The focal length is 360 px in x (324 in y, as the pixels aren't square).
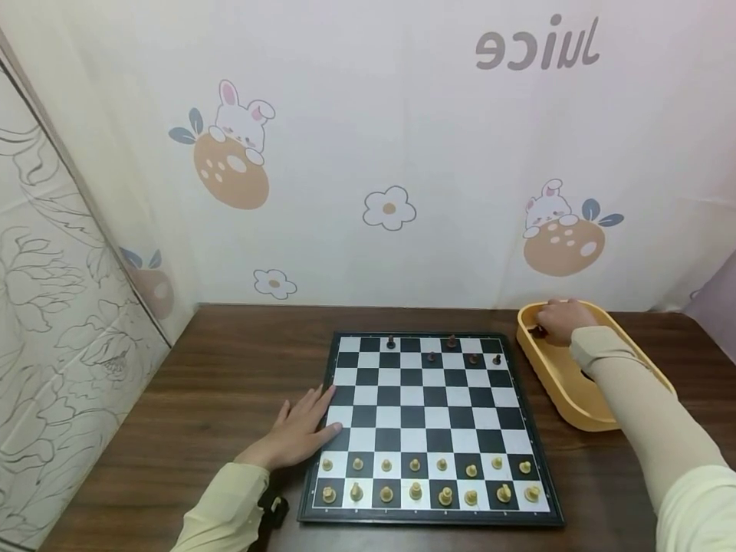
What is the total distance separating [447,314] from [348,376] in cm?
24.5

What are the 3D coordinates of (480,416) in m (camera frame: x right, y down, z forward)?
(0.164, 0.228, 0.511)

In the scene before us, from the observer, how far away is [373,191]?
56.4 centimetres

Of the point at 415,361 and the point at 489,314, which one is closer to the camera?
the point at 415,361

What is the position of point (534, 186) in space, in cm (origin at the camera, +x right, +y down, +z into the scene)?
(25.9, -15.5, 54.1)

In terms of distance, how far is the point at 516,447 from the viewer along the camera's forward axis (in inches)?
18.69

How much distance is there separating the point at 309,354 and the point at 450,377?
0.246 metres

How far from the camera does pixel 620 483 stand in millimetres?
436

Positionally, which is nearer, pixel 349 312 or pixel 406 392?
pixel 406 392

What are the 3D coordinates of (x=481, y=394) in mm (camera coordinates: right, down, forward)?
(175, 203, 541)

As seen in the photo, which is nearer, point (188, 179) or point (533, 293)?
point (188, 179)

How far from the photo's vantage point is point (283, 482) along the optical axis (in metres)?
0.467

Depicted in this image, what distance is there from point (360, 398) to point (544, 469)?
0.271 meters

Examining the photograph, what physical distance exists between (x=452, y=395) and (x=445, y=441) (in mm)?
76

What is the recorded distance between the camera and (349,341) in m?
0.639

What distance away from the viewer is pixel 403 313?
2.321ft

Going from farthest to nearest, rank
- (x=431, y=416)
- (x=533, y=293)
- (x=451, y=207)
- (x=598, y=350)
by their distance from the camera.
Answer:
(x=533, y=293)
(x=451, y=207)
(x=431, y=416)
(x=598, y=350)

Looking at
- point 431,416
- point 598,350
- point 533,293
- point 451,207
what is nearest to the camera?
point 598,350

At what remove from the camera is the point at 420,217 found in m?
0.587

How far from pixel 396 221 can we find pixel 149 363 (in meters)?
0.492

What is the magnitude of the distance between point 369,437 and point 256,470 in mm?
160

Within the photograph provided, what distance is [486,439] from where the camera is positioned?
0.485 meters

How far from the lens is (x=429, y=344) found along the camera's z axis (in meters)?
0.622
